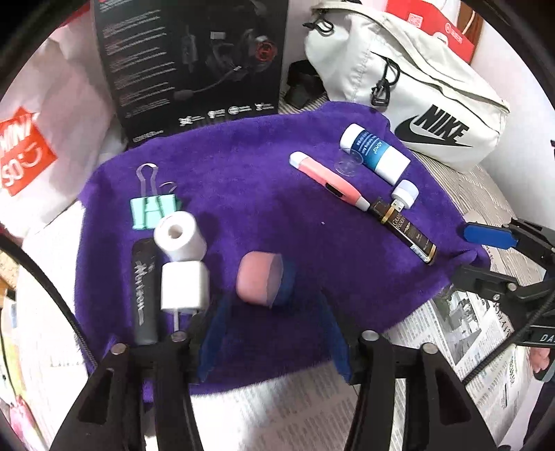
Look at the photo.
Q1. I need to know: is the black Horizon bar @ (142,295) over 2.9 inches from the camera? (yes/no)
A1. Yes

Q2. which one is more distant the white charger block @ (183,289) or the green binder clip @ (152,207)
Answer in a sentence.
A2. Seen from the camera, of the white charger block @ (183,289) and the green binder clip @ (152,207) the further one is the green binder clip.

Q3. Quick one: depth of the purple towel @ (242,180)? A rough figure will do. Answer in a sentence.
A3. From where the picture was taken, the purple towel @ (242,180) is about 7 inches away.

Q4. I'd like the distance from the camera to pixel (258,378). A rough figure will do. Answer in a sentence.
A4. Pixel (258,378) appears at a camera distance of 4 inches.

